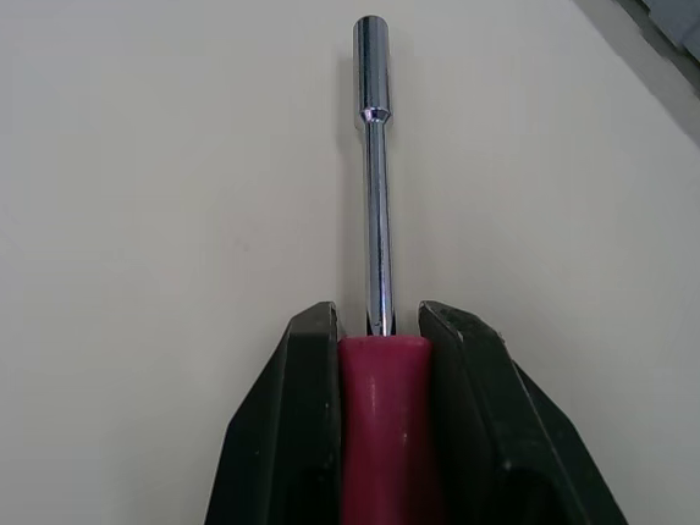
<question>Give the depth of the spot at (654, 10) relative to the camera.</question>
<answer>approx. 5.4 inches</answer>
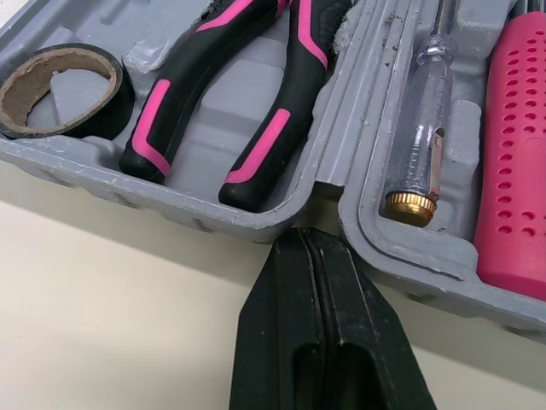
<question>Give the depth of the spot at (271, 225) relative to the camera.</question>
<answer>approx. 3.2 inches</answer>
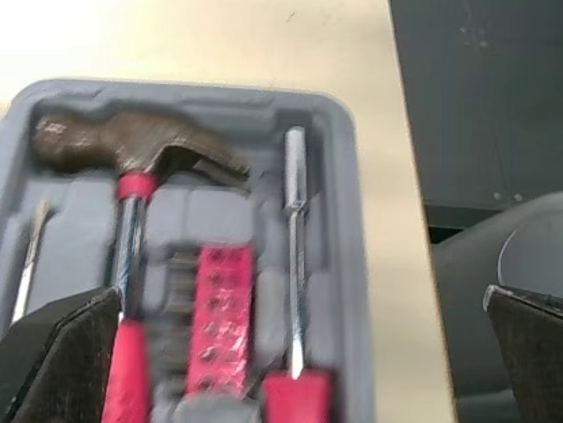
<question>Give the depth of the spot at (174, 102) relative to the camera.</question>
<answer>approx. 7.5 inches</answer>
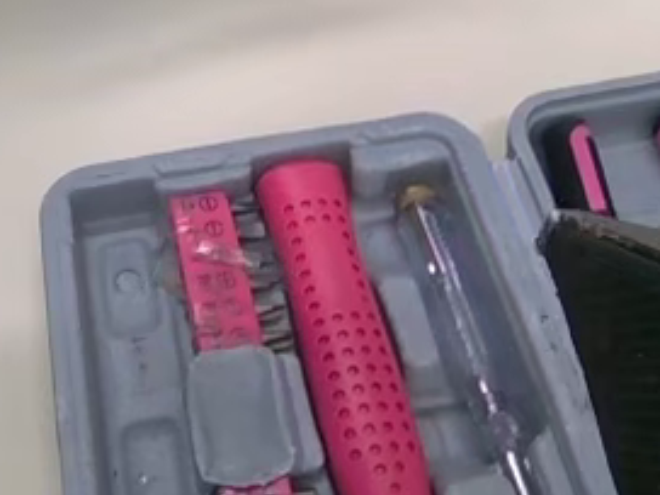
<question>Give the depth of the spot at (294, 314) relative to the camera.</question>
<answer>approx. 9.6 inches</answer>
